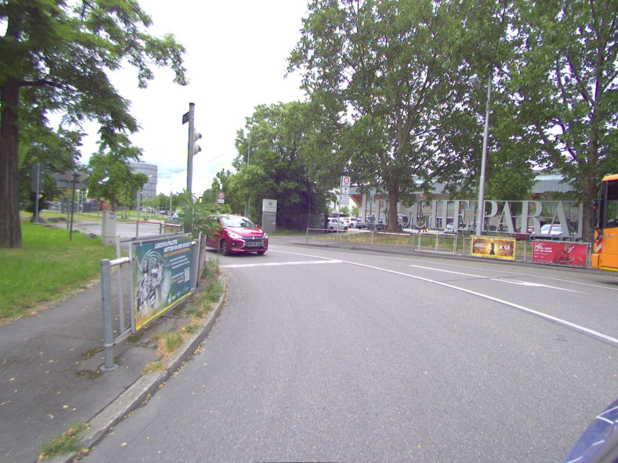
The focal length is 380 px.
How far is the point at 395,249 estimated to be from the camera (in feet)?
67.3

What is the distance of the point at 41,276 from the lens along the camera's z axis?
630 cm

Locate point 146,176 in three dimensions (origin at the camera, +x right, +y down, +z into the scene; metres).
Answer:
(-25.47, -8.40, 59.58)

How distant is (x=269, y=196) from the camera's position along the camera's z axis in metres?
39.6

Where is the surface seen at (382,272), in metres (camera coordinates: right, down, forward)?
(1.94, 1.05, 10.25)

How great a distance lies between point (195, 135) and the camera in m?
8.04

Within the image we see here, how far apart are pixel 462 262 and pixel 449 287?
22.2 ft

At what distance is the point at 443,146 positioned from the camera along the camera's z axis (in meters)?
26.4

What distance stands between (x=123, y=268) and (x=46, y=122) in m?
9.11

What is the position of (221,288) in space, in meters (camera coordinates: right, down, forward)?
(-1.59, 0.99, 6.93)

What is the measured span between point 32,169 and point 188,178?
20704 mm

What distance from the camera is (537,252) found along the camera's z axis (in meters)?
16.1

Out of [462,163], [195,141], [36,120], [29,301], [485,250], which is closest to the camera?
[29,301]

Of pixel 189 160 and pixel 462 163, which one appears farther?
pixel 462 163

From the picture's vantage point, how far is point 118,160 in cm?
5589

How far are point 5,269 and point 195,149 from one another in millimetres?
3999

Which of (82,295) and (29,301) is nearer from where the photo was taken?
(29,301)

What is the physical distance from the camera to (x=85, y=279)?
6.88m

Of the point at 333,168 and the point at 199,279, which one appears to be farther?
the point at 333,168

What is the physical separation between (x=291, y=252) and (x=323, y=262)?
10.8 feet

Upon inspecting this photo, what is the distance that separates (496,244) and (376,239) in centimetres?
903

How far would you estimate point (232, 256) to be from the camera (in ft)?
43.4

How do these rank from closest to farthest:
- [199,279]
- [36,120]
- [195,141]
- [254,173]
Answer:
[199,279], [195,141], [36,120], [254,173]
